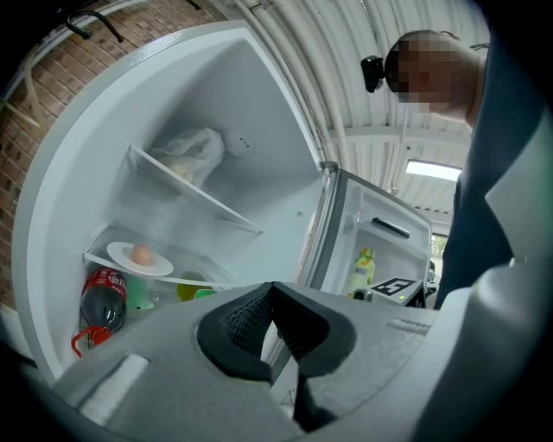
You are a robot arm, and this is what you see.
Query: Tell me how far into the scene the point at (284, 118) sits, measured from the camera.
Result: 25.6 centimeters
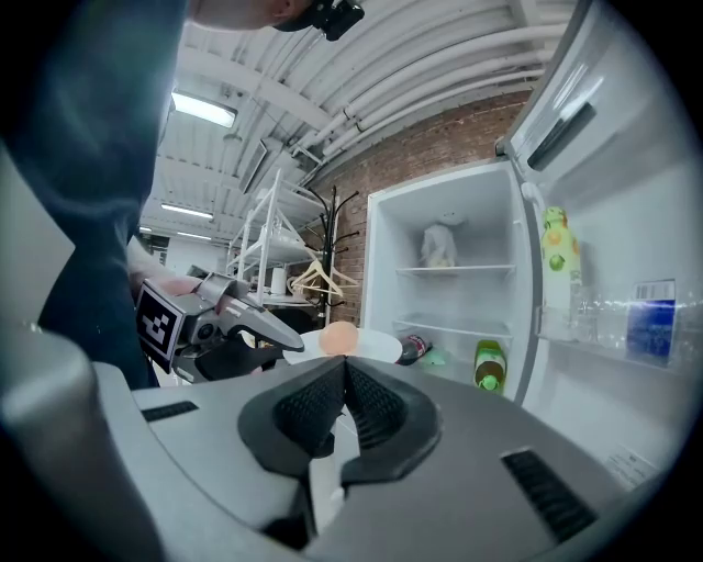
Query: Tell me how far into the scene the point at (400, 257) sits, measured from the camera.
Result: 67.6 centimeters
